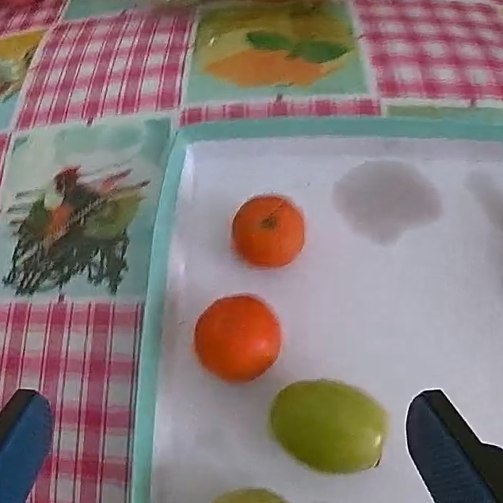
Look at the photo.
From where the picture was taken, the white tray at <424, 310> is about 225 mm away.
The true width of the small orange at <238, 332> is 38 mm.
